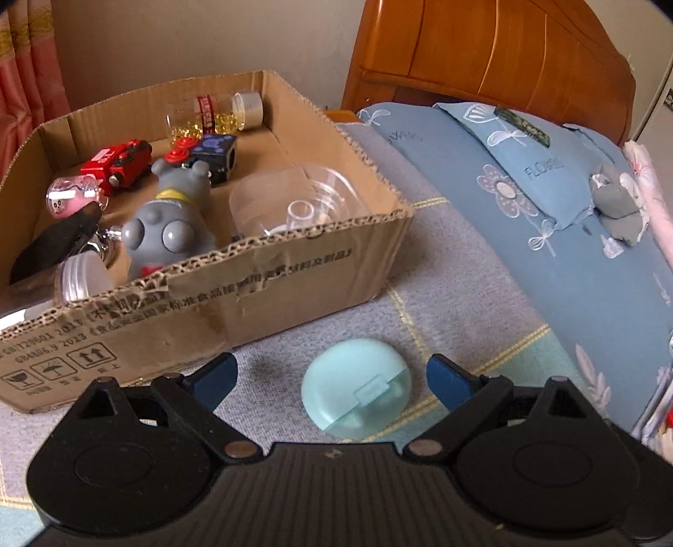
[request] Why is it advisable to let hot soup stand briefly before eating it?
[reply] Letting it stand allows it to cool, which reduces the risk of burning one's mouth.
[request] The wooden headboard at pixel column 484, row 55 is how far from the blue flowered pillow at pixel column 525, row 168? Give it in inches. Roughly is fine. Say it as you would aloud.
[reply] Fifteen inches
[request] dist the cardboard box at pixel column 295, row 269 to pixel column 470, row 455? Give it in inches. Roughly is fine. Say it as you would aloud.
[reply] Four inches
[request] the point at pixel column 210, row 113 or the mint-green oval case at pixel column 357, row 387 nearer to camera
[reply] The mint-green oval case
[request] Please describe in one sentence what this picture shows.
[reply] A black gripper is positioned near a mint-green rounded case on a cloth-covered surface, beside an open cardboard box of toys and clear containers, with a bed in the background.
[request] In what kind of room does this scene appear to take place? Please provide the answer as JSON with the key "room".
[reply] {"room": "bedroom"}
